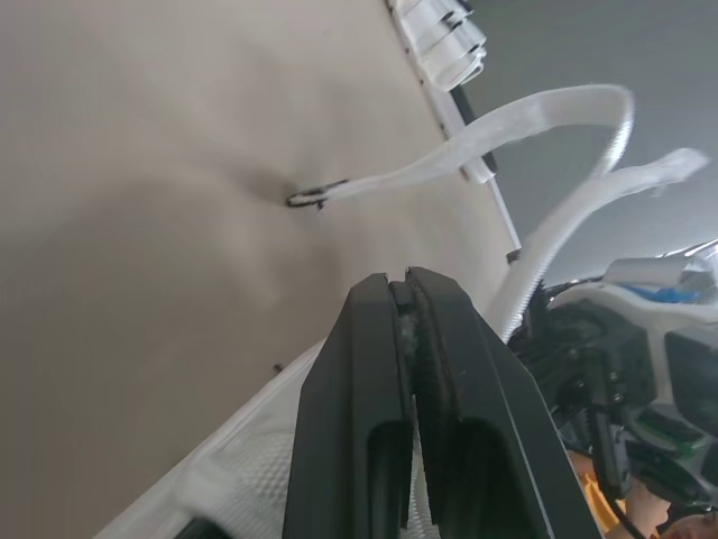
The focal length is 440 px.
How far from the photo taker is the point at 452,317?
0.072 m

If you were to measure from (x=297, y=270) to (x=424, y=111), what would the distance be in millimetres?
323

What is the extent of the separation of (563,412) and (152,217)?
185mm

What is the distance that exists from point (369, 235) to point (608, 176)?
11.1 cm

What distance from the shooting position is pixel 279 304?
0.133 m

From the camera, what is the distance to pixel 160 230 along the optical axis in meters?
0.103

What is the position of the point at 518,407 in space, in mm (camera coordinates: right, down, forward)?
(22, 19, 61)

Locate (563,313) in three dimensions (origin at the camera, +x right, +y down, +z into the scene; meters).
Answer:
(0.101, 0.023, 0.219)

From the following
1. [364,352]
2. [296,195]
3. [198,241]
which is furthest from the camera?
[296,195]

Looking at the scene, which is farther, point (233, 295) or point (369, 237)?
point (369, 237)

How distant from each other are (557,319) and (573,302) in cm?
1.4

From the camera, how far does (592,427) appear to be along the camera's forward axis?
197 millimetres

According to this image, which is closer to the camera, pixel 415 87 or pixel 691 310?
pixel 691 310

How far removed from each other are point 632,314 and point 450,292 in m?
0.168

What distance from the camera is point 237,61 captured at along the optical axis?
0.150 metres

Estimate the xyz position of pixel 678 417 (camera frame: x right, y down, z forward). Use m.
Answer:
(0.133, 0.062, 0.184)

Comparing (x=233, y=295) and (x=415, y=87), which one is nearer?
(x=233, y=295)

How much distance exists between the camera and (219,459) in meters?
0.078

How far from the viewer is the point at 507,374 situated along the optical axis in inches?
2.57

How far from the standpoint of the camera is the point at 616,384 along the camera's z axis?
0.190 m

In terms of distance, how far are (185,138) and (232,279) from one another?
0.040m

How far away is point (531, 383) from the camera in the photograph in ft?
0.214

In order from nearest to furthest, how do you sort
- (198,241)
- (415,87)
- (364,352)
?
(364,352), (198,241), (415,87)
